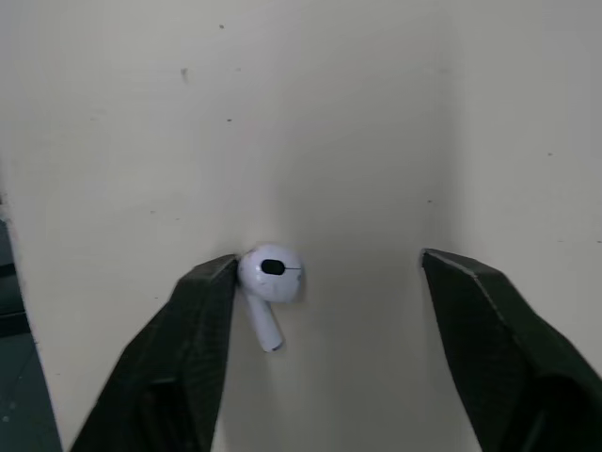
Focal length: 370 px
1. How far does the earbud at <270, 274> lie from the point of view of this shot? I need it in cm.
about 9.8 cm
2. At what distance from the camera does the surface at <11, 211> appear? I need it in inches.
about 3.7 in
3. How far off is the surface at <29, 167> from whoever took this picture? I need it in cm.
about 9.2 cm
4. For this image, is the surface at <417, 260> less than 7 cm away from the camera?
no
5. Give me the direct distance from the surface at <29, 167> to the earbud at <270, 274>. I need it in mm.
about 67 mm
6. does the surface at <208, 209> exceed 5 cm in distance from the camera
yes
